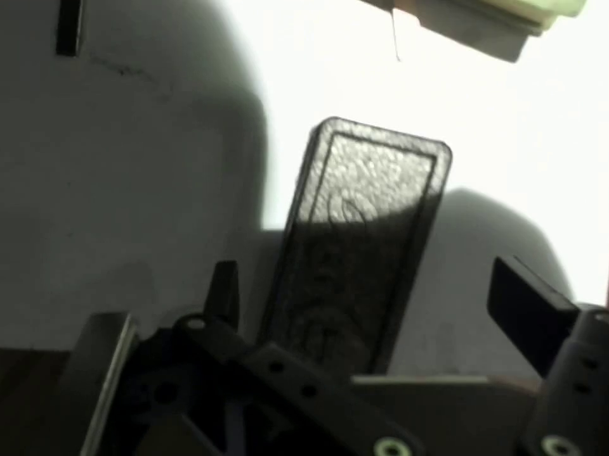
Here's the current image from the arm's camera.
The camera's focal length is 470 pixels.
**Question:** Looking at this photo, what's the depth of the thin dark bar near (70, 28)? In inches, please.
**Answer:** 7.8 in

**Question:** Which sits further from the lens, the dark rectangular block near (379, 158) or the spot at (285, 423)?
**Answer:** The dark rectangular block near (379, 158)

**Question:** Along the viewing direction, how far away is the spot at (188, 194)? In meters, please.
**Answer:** 0.204 m

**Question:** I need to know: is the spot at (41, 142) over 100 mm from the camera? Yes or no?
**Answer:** Yes

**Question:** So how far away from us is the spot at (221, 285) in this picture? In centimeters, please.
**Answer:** 13.2 cm

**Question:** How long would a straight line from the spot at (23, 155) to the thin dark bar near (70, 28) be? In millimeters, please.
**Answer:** 61 mm

